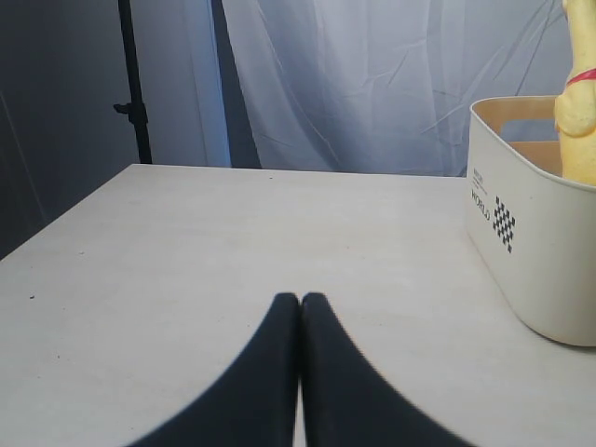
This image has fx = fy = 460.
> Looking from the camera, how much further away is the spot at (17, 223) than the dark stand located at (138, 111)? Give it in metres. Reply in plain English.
Behind the dark stand located at (138, 111), at a greater camera distance, sits the spot at (17, 223), by 0.615 metres.
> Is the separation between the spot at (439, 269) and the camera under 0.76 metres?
yes
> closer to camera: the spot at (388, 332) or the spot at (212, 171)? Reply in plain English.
From the camera's viewpoint, the closer of the spot at (388, 332) and the spot at (212, 171) is the spot at (388, 332).
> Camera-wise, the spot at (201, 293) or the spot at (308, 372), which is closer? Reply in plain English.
Between the spot at (308, 372) and the spot at (201, 293), the nearer to the camera turns out to be the spot at (308, 372).
